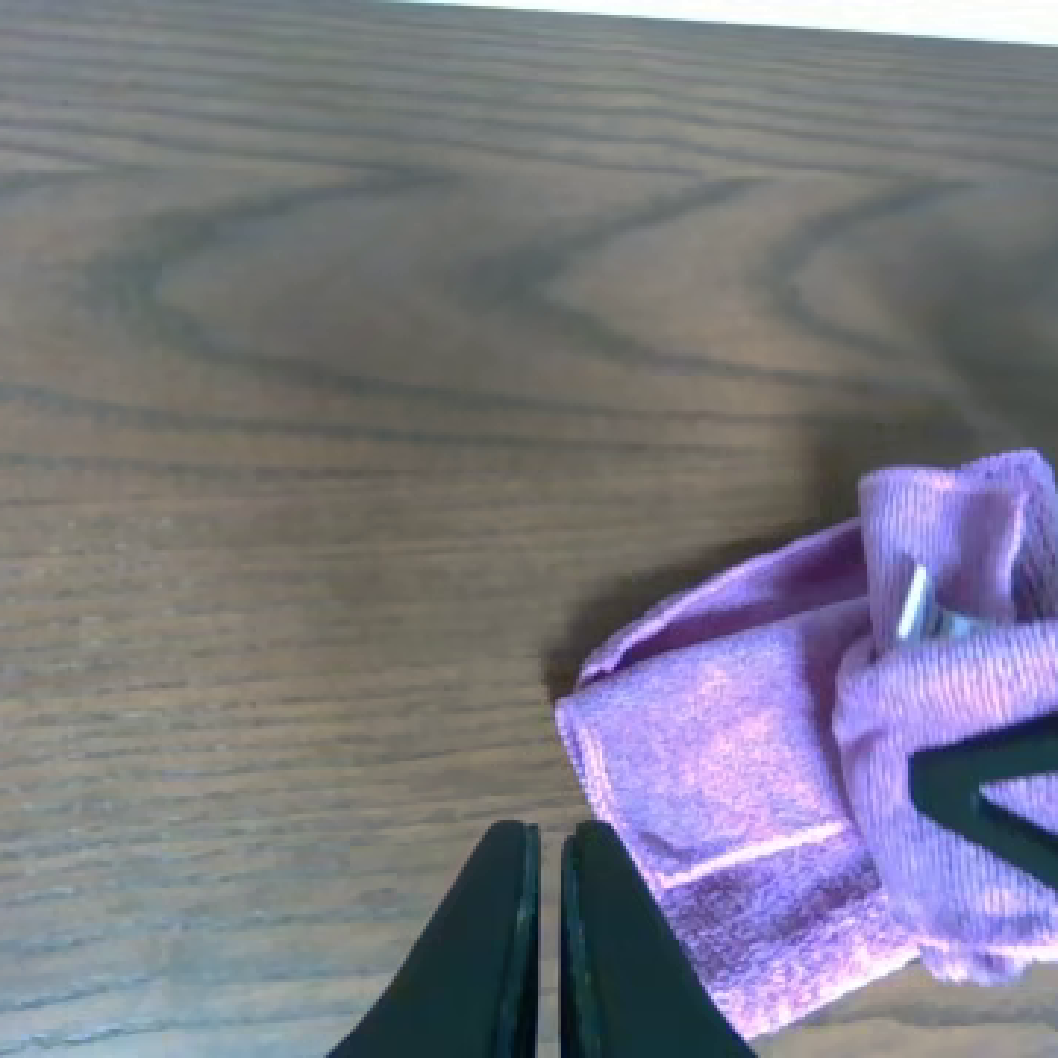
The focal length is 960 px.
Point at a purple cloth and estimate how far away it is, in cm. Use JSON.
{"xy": [750, 715], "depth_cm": 25.4}
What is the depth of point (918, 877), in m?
0.23
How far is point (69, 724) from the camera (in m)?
0.24
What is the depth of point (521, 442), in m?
0.29
